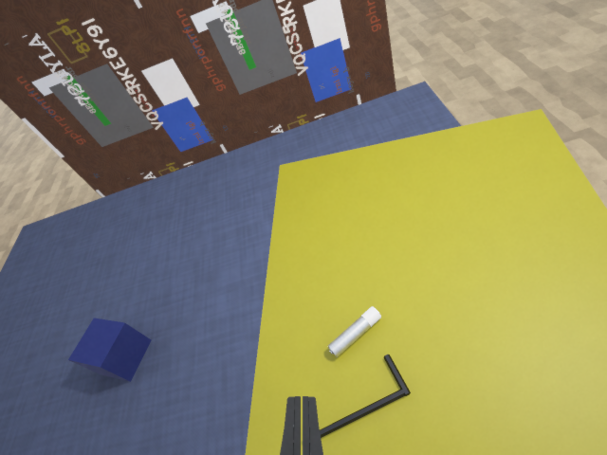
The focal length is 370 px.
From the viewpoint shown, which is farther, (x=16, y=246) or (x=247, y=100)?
(x=247, y=100)

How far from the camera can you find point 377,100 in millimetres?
448

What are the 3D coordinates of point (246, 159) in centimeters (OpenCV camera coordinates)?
(-7.1, -8.4, 45.3)

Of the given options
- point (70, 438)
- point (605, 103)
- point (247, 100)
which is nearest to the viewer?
point (70, 438)

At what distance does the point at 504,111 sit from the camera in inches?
55.24

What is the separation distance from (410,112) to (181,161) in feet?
1.458

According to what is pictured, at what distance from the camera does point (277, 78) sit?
600 millimetres

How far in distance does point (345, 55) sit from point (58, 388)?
57.1 cm

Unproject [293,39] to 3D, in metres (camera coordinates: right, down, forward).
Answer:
(-0.015, -0.287, 0.560)

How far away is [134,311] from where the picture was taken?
1.155 feet

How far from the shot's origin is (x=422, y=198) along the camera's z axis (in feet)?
1.091

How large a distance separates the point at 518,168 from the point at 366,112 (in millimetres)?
184

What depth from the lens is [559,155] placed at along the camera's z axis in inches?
12.47

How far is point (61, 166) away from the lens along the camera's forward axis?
2.254m

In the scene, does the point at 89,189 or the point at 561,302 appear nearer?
the point at 561,302

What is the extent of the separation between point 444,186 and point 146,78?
18.93 inches

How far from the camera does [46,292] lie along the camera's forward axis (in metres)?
0.408
